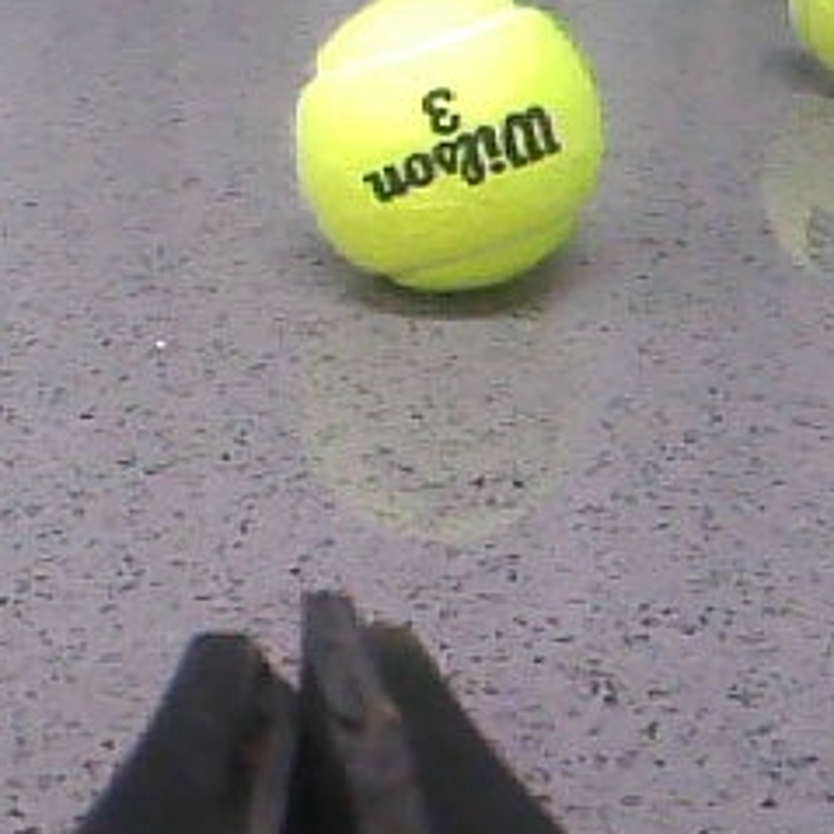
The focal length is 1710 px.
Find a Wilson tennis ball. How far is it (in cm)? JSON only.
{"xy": [448, 102], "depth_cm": 35.1}
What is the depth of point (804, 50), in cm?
56.6
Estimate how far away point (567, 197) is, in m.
0.364
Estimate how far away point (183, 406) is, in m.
0.338
